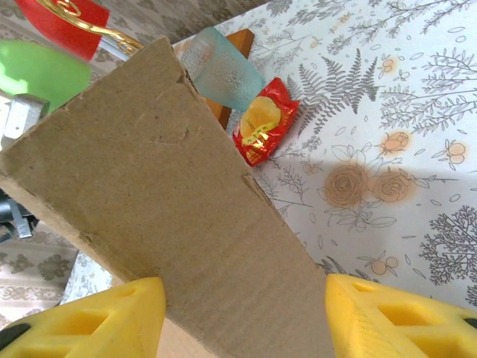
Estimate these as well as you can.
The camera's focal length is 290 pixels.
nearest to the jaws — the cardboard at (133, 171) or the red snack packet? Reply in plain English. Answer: The cardboard.
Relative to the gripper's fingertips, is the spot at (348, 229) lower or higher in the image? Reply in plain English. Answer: The spot at (348, 229) is higher in the image.
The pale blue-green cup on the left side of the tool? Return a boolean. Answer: true
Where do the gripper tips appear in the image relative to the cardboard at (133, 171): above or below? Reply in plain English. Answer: The gripper tips appear below the cardboard at (133, 171) in the image.
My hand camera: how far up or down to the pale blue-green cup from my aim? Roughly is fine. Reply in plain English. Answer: Approximately 35 millimetres up.
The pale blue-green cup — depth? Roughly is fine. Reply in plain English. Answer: Roughly 339 millimetres.
